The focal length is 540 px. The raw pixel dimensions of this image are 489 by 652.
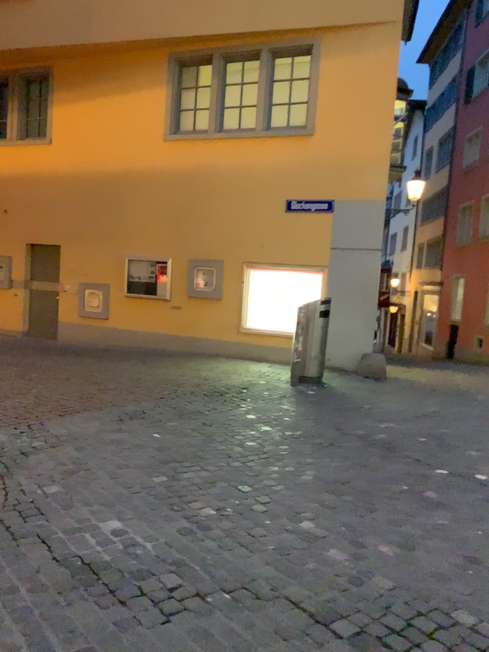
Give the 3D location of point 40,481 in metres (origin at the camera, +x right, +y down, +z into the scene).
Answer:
(-1.31, 1.05, 3.49)

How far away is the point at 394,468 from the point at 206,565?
2079 millimetres

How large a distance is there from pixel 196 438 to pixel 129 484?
1.20 metres

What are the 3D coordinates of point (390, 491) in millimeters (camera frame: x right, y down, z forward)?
(1000, 1182, 3686)

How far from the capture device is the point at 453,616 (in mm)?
2297

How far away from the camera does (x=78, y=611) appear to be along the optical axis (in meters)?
2.18

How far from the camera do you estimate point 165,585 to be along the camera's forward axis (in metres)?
2.39

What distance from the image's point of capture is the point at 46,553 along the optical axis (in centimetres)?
261

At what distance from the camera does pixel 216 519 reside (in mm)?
3092

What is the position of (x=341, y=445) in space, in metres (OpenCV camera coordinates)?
(0.85, 1.11, 4.70)

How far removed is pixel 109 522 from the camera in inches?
117

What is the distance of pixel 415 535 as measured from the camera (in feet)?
9.97

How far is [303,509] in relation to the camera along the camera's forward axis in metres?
3.31

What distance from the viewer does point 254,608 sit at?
227 centimetres
